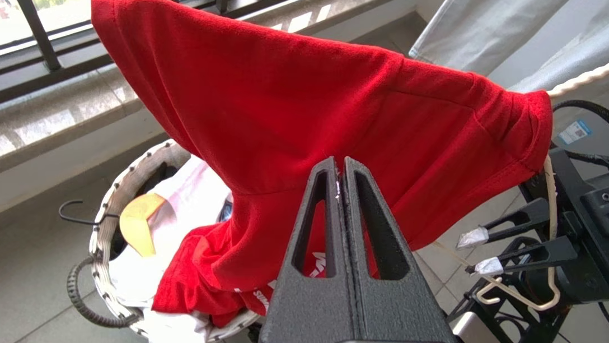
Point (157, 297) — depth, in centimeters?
55.7 cm

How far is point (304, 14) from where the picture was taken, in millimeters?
1056 mm

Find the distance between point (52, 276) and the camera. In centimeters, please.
84.0 cm

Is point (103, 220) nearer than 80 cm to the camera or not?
yes

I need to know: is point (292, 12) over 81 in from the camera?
no

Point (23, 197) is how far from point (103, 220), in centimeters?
34.2 cm

